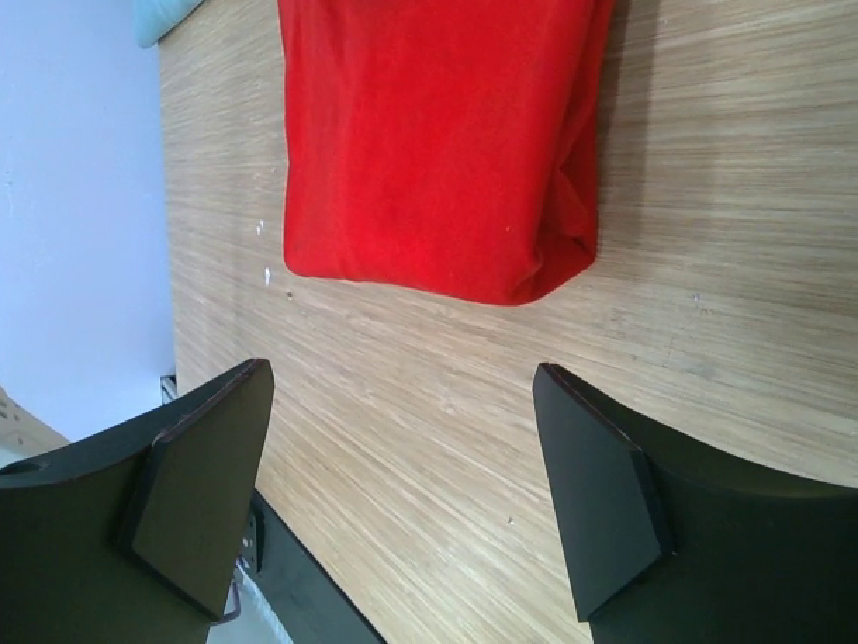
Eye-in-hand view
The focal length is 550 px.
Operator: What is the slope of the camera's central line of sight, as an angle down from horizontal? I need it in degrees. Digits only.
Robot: 38
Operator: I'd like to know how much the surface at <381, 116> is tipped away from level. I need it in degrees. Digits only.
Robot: 8
